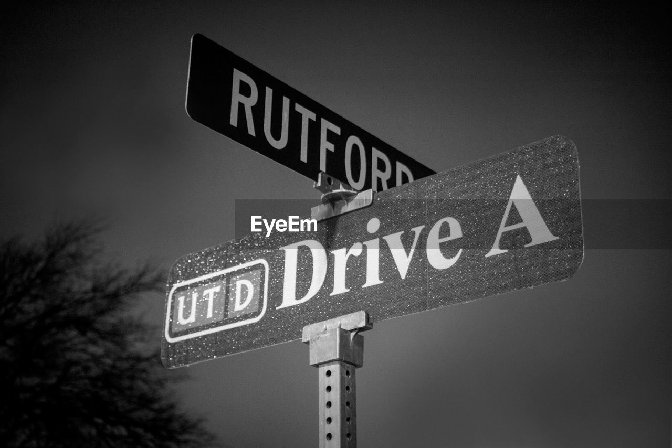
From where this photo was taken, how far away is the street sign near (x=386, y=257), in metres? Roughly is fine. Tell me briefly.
Roughly 2.0 m.

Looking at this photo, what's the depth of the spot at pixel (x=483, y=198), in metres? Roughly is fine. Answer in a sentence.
The spot at pixel (x=483, y=198) sits about 1.9 m away.

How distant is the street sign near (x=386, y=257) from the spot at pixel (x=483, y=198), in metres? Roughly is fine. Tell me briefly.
Close to 0.2 m.

